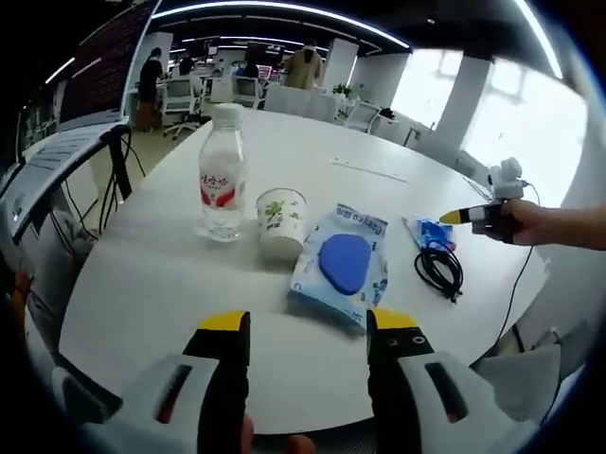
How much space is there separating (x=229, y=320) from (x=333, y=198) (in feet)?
1.137

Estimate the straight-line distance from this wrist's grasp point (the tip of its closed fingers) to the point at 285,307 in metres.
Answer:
0.100

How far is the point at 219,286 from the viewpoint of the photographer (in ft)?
0.682

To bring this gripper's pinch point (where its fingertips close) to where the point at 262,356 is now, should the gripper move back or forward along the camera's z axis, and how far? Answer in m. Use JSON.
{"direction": "forward", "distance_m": 0.039}

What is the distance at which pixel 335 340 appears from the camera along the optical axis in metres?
0.194

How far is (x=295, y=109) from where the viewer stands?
1.053 m

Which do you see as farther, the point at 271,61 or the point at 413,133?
the point at 413,133

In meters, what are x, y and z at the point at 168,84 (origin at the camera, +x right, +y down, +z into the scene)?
(-1.798, -1.804, 1.582)

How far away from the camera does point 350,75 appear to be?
180.23 inches

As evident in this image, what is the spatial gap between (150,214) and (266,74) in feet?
11.018

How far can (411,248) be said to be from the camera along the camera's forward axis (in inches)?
13.76

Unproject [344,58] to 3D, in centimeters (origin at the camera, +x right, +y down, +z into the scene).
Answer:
(102.3, -480.4, 417.1)

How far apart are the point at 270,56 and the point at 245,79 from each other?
83.3 centimetres

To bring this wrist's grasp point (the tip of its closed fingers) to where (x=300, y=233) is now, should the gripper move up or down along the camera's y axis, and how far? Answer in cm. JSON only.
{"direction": "up", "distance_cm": 4.1}

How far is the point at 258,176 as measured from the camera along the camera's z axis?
405 mm

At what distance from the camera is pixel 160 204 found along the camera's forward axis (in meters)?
0.272

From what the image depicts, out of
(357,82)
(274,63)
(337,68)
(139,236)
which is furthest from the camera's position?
(357,82)

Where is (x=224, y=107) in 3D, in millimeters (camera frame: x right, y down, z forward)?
(-80, -113, 155)

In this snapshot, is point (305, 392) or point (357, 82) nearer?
point (305, 392)

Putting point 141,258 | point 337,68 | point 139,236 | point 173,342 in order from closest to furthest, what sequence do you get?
point 173,342, point 141,258, point 139,236, point 337,68

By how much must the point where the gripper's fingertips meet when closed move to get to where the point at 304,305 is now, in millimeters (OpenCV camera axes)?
(-2, 42, 95)

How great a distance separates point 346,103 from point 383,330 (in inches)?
123.88

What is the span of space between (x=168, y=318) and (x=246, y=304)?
0.308 ft

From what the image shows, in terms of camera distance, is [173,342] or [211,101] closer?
[173,342]

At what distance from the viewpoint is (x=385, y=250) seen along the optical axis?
328 millimetres

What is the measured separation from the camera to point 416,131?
8.840 feet

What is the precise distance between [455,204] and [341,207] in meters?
0.606
